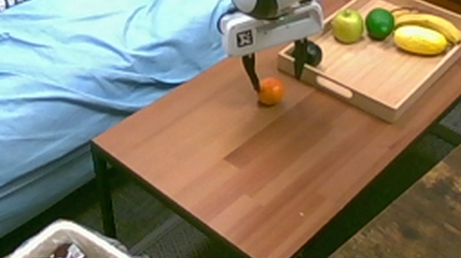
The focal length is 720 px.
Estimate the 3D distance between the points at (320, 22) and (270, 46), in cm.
10.8
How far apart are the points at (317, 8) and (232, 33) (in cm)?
16.9
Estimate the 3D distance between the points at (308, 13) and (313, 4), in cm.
2.4
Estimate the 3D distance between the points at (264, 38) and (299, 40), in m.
0.077
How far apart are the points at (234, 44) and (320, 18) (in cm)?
17.6
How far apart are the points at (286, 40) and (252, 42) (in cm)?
7.0
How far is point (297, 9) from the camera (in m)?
1.327
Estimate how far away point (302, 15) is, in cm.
135.2
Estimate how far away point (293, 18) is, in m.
1.348
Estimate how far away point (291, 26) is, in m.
1.351
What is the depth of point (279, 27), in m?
1.344
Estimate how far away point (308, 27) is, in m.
1.365
